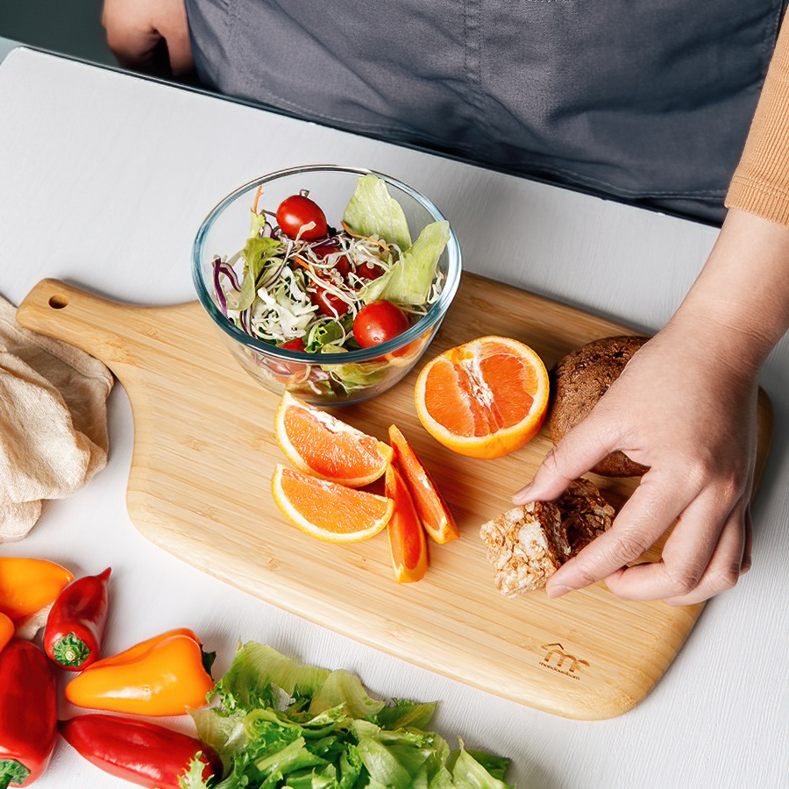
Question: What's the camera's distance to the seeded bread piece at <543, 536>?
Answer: approx. 0.70 m

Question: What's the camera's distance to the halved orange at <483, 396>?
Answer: approx. 0.75 m

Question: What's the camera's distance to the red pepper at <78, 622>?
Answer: approx. 0.71 m

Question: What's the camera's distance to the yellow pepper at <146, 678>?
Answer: approx. 0.70 m

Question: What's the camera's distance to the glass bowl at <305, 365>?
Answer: approx. 0.74 m

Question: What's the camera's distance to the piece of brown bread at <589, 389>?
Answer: approx. 0.74 m

